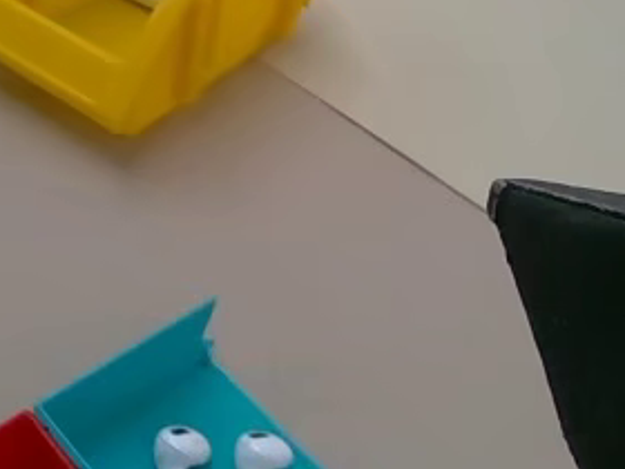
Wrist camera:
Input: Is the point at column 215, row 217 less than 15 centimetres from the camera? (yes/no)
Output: no
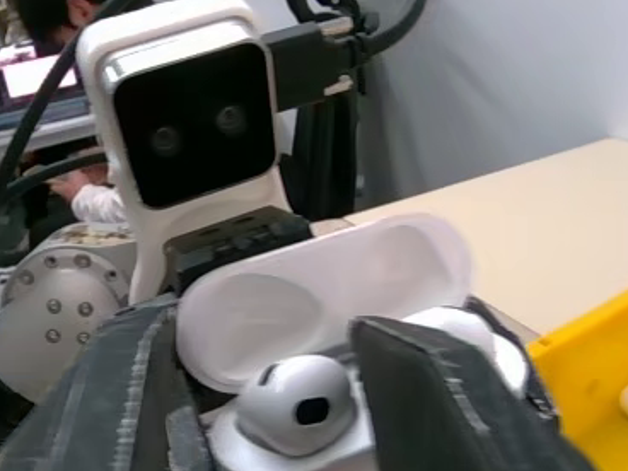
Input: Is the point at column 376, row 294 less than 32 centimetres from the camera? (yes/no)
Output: yes
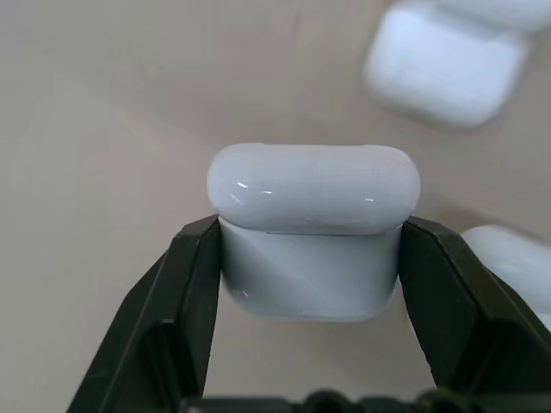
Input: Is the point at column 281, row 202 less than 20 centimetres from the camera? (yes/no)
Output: yes
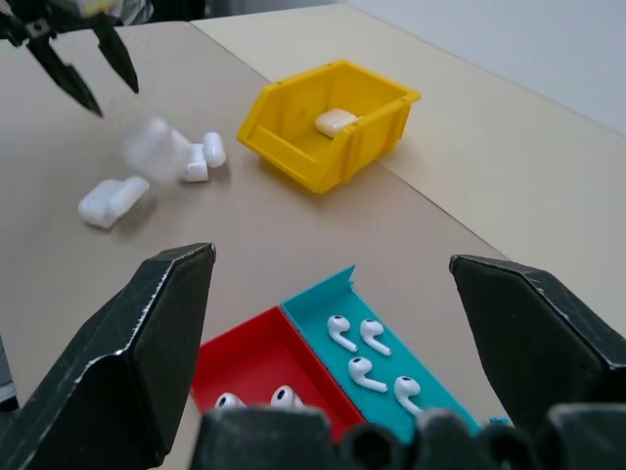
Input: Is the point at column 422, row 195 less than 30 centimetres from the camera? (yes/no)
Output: no
